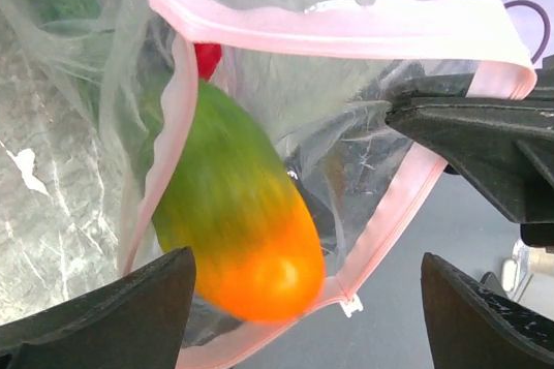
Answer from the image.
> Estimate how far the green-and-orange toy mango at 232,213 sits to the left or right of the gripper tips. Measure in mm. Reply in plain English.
28 millimetres left.
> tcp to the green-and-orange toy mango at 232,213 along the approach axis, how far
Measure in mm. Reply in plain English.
The green-and-orange toy mango at 232,213 is 20 millimetres ahead.
